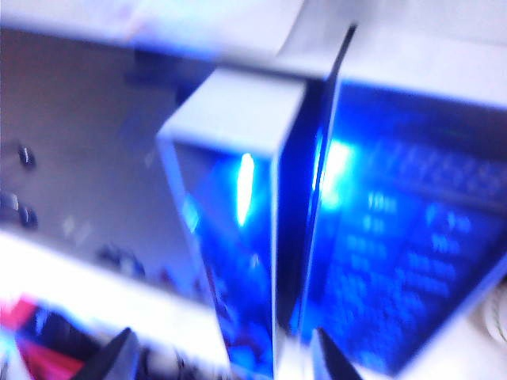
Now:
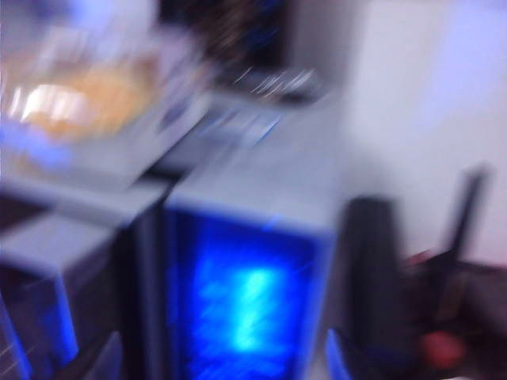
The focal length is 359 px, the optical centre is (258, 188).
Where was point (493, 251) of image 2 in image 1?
out of view
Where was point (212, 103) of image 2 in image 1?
out of view
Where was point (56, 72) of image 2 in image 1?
out of view
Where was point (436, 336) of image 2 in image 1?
out of view
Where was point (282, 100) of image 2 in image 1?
out of view
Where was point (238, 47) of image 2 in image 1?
out of view
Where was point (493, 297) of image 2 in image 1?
out of view
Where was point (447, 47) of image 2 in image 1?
out of view
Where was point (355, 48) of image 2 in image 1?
out of view
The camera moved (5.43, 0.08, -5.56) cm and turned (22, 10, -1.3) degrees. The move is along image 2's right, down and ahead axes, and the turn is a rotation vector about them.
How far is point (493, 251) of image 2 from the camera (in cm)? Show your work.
In image 1: out of view, so can't triangulate
Estimated depth ≈ 59.7 cm
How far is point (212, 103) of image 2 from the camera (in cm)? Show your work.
In image 1: out of view, so can't triangulate
Estimated depth ≈ 35.2 cm
